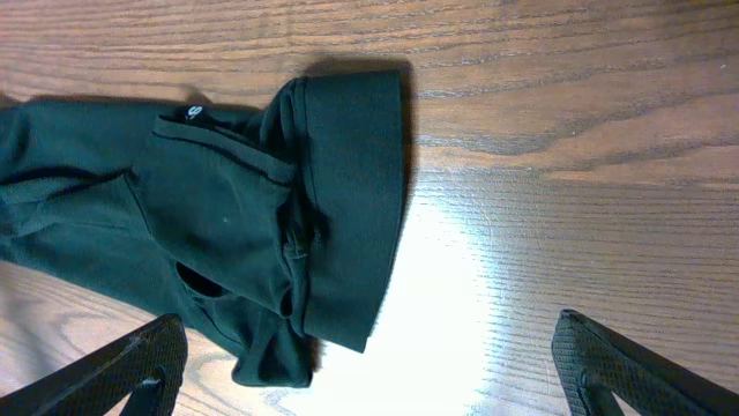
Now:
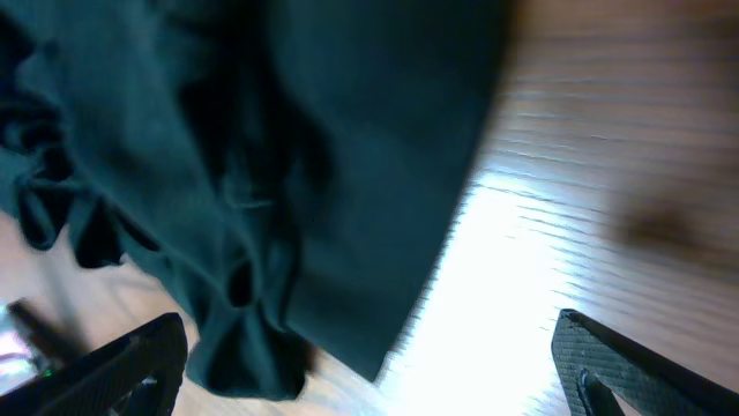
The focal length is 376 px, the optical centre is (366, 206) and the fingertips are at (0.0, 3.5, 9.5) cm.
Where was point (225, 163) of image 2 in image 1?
[286, 236]
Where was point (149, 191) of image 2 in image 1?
[221, 259]
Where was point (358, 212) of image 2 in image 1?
[346, 255]
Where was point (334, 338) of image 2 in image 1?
[335, 330]
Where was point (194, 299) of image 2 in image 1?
[239, 326]
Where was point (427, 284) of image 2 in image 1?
[385, 290]
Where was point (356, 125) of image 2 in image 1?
[344, 214]
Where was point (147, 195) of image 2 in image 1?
[219, 262]
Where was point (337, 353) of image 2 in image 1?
[337, 339]
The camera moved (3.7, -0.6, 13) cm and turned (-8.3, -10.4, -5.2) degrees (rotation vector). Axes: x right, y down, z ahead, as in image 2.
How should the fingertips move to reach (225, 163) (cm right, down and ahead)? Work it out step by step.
Same point in image 1: (286, 236)
Lens distortion: small
Without the rotation = (286, 236) rotated by (8.3, 10.4, 5.2) degrees = (356, 177)
Shift in x = 356 - 225 = 131 px
Pixels from centre = 356 - 366 = -10 px
Depth = (focal length * move right - pixels from centre * move ahead) / shift = (376 * 3.7 - (-10) * 13) / 131 = (1391.2 - (-130)) / 131 = 1521.2 / 131 = 11.6 cm
Right of the camera = (x - centre x) * depth / focal length = (225 - 366) * 11.6 / 376 = -4.3 cm
Down from the camera = (y - centre y) * depth / focal length = (163 - 206) * 11.6 / 376 = -1.3 cm
From the fingertips = (right, down, depth) - fingertips = (-4.3, -1.3, 11.6) - (0.0, 3.5, 9.5) = (-4.3, -4.8, 2.1) cm
Is that point where the fingertips would close? no
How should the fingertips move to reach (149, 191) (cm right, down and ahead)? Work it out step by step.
Same point in image 1: (221, 259)
Lens distortion: small
Without the rotation = (221, 259) rotated by (8.3, 10.4, 5.2) degrees = (294, 193)
Shift in x = 294 - 149 = 145 px
Pixels from centre = 294 - 366 = -72 px
Depth = (focal length * move right - pixels from centre * move ahead) / shift = (376 * 3.7 - (-72) * 13) / 145 = (1391.2 - (-936)) / 145 = 2327.2 / 145 = 16.0 cm
Right of the camera = (x - centre x) * depth / focal length = (149 - 366) * 16.0 / 376 = -9.2 cm
Down from the camera = (y - centre y) * depth / focal length = (191 - 206) * 16.0 / 376 = -0.6 cm
From the fingertips = (right, down, depth) - fingertips = (-9.2, -0.6, 16.0) - (0.0, 3.5, 9.5) = (-9.2, -4.1, 6.5) cm
Is that point where the fingertips would close? no
